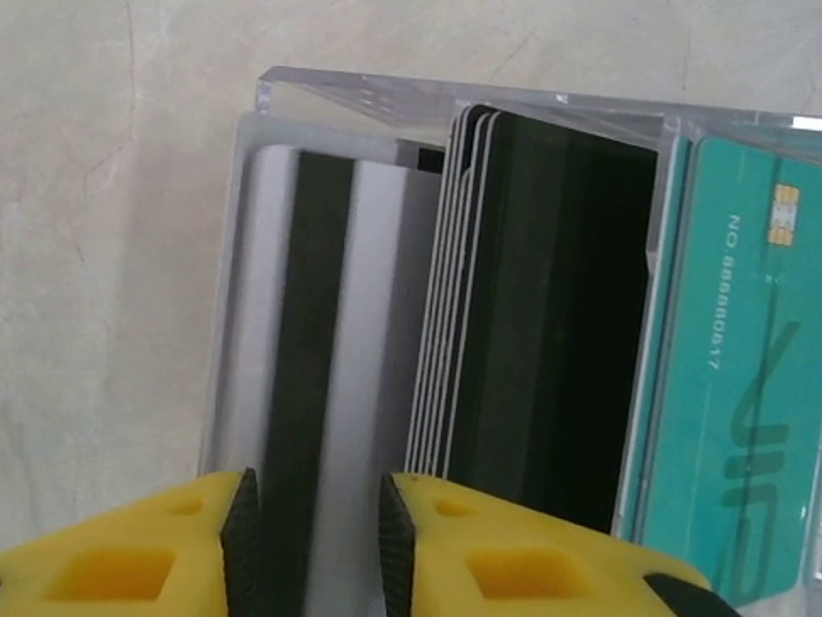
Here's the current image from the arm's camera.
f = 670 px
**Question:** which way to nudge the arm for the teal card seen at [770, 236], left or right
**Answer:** Right.

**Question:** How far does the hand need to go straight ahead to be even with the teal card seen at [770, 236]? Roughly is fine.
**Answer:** 4 cm.

